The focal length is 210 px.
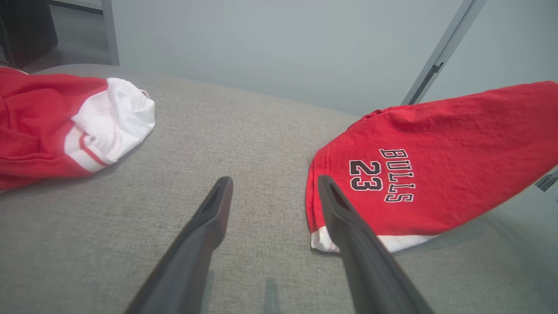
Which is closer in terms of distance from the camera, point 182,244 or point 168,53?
point 182,244

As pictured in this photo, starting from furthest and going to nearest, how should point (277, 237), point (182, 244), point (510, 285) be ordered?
point (510, 285)
point (277, 237)
point (182, 244)

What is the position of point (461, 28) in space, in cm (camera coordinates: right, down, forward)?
(56.0, -42.2, 61.7)

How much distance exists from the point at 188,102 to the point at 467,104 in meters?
0.343

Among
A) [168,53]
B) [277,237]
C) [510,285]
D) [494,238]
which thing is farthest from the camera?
[168,53]

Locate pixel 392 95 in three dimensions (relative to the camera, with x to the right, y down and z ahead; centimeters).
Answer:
(41.1, -25.5, 76.2)

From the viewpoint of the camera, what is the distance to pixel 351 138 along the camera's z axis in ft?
0.823

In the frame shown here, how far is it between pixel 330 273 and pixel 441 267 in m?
0.121

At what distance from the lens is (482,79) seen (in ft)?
2.351

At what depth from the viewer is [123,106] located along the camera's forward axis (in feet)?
0.681

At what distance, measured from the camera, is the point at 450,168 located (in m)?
0.210

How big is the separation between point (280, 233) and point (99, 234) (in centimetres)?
13.6

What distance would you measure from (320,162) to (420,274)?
0.144 m

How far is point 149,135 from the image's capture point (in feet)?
0.766

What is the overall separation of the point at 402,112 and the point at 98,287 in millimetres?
301

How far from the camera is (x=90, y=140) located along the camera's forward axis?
6.85 inches

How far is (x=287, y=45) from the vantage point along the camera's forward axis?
640mm

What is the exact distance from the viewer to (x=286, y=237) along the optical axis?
0.603ft

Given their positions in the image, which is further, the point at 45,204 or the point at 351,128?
the point at 351,128

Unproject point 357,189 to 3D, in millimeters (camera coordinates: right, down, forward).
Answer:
(84, 24, 227)

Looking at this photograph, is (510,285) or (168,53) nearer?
(510,285)

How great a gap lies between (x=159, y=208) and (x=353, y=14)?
0.701 meters

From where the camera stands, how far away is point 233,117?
12.21 inches
